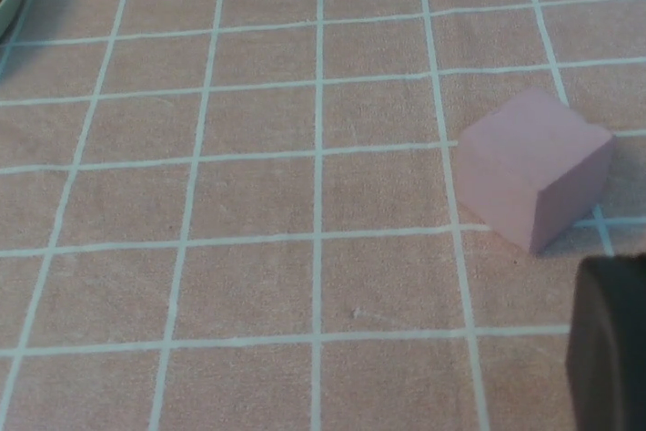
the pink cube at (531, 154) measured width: 5 cm.
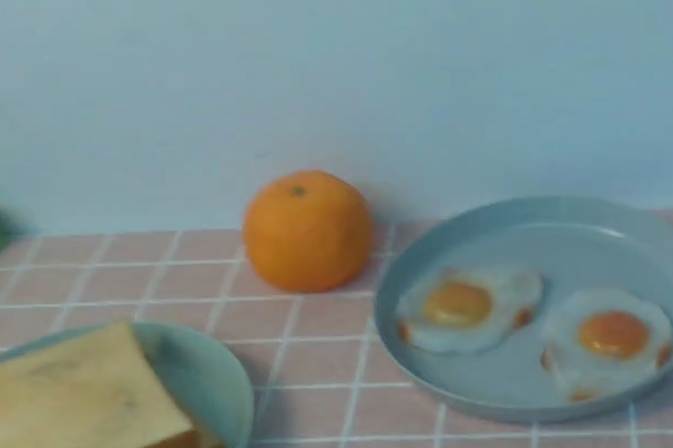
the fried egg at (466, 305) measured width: 8 cm.
